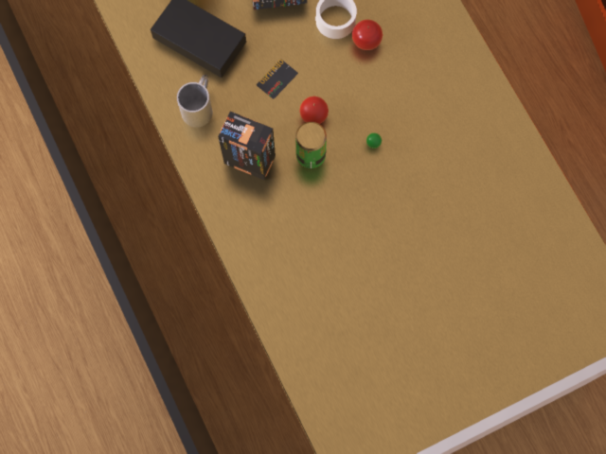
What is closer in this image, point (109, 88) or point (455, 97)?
point (455, 97)

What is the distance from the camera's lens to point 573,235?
7.785ft

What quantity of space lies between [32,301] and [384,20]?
1288 millimetres

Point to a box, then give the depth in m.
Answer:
(247, 145), 2.250 m

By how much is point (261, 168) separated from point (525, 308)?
637 millimetres

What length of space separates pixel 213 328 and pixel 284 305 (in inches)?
29.11

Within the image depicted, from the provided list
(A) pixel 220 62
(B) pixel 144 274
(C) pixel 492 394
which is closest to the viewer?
(C) pixel 492 394

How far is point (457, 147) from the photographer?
2431mm

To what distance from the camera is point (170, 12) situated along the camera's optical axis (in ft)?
8.115

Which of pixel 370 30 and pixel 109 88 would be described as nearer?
pixel 370 30

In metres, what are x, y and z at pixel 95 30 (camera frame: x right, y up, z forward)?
(-0.626, 0.591, 3.285)

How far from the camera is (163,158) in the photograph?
124.89 inches

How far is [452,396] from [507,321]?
8.00 inches

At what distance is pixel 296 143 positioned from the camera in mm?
2315

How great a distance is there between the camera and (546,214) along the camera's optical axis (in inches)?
93.97

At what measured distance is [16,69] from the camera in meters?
2.340

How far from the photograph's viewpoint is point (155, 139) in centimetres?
318.8

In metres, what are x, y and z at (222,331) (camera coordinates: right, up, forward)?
(-0.222, -0.291, 3.032)
